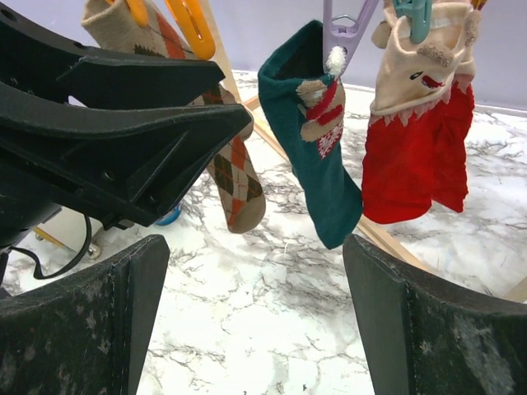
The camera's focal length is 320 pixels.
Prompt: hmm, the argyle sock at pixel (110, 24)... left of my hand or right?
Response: left

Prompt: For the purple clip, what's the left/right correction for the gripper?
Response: 5.0 cm right

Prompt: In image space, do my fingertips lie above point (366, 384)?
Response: yes

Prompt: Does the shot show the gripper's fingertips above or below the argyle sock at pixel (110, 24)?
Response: below

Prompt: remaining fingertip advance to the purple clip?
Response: 10.6 cm

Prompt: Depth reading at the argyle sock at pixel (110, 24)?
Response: 20.6 cm

